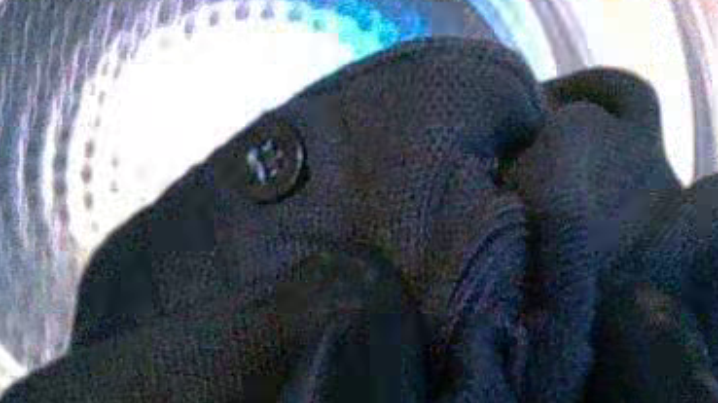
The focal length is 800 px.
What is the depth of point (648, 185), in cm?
10.5
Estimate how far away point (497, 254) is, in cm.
8.5
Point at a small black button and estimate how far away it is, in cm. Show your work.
Position in the image: (265, 166)
Edge pixels: (241, 190), (296, 135)
Size in pixels = √((296 - 241)² + (190 - 135)²) = 78 px
Actual size ≈ 1.2 cm
Depth = focal length · actual size / size in pixels = 800 · 1.2 / 78 = 12.3 cm
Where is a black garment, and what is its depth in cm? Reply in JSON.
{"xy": [506, 189], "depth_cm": 9.3}
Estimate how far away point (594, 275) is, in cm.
8.6
